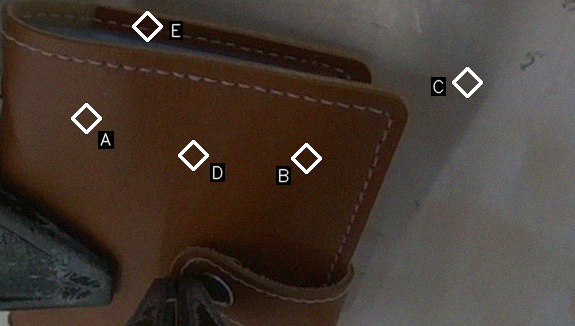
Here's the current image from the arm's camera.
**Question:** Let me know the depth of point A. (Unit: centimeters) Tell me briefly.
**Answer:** Close to 12 cm.

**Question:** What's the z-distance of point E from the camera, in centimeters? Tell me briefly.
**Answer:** Around 13 cm.

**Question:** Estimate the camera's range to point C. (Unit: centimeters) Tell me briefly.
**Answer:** Estimated at 13 cm.

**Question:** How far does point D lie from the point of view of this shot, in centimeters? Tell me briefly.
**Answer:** Estimated at 13 cm.

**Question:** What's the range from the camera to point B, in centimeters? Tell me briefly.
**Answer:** 13 cm, roughly.

